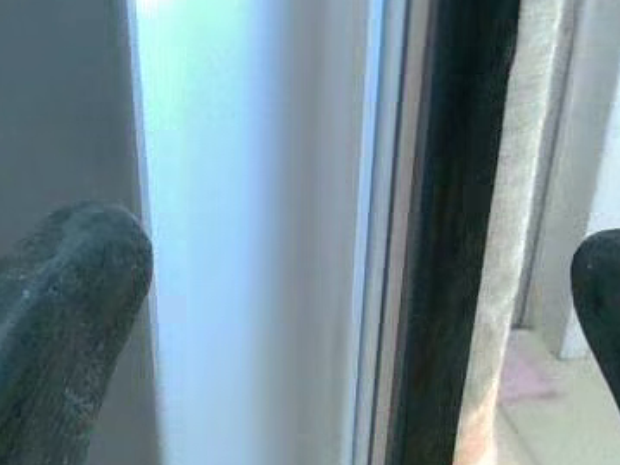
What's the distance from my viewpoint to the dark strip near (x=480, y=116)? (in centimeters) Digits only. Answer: 11.0
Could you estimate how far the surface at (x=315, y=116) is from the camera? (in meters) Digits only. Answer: 0.132
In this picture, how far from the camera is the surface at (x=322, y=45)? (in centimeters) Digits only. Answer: 12.5
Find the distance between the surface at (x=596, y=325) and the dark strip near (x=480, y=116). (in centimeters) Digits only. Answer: 3.6
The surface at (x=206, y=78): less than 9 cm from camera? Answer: no
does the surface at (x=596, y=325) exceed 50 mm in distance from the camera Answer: yes
